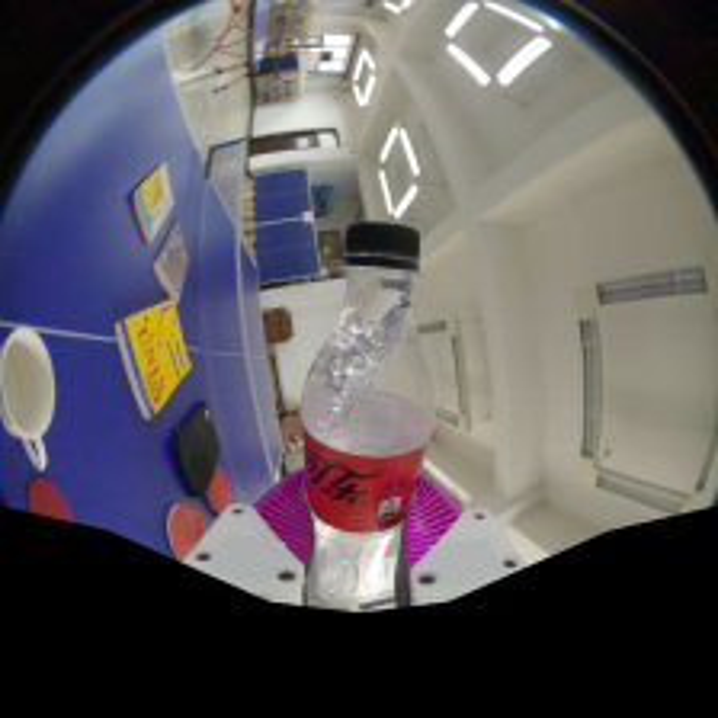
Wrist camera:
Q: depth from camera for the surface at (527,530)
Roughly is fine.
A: 236 centimeters, roughly.
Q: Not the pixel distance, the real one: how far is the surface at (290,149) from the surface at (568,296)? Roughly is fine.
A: It comes to 764 centimeters.
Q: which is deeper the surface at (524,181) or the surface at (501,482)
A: It's the surface at (501,482).
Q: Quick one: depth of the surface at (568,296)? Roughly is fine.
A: Close to 225 centimeters.
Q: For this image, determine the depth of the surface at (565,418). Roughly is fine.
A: About 246 centimeters.
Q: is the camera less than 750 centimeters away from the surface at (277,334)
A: Yes.
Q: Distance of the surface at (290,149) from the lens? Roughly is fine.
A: It's 602 centimeters away.
